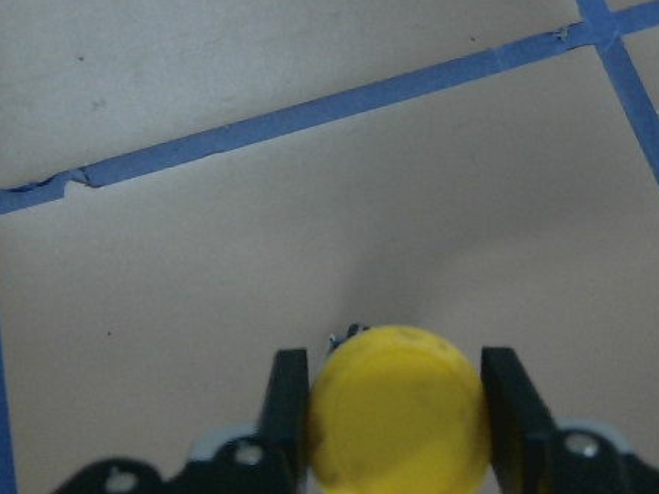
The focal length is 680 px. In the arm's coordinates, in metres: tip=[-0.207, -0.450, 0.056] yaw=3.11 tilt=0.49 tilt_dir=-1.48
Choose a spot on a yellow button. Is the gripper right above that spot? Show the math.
Yellow button: at (397, 426)
Spot straight below the gripper: (394, 393)
Offset right in the image ≈ 0.000 m
Offset up in the image ≈ -0.007 m
Image right, in the arm's axes = (cos(yaw), sin(yaw)) = (cos(3.11), sin(3.11)) = (-1.000, 0.032)
Image up, in the arm's axes = (-sin(yaw), cos(yaw)) = (-0.032, -1.000)
Move = offset right * image right + offset up * image up = 0.000 * (-1.000, 0.032) + (-0.007) * (-0.032, -1.000) = (0.000, 0.007) m
New position = tip + move = (-0.207, -0.450) + (0.000, 0.007) = (-0.207, -0.443) m
Distance to move = sqrt(0.000^2 + 0.007^2) = 0.007 m
Lined up (within 0.02 m)? 0.007 < 0.02, so yes
